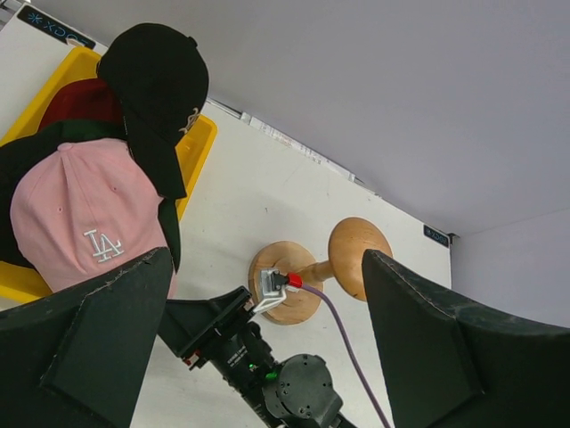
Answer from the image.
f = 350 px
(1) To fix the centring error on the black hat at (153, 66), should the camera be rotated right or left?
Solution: Left.
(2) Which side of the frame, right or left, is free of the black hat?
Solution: Right.
